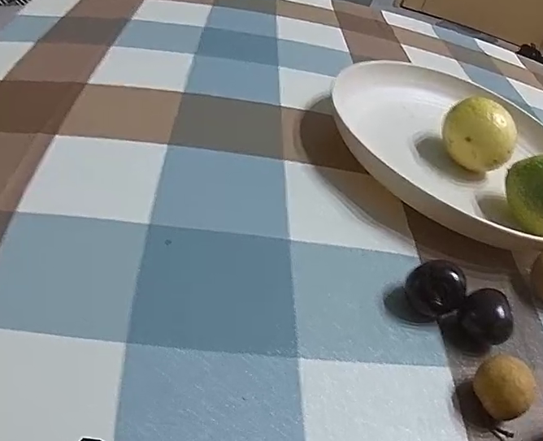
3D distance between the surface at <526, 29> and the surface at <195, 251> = 106.5 inches
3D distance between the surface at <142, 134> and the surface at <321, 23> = 11.1 inches
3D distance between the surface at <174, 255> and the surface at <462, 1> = 98.9 inches
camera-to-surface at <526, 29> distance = 90.4 inches
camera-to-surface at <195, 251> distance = 8.5 inches
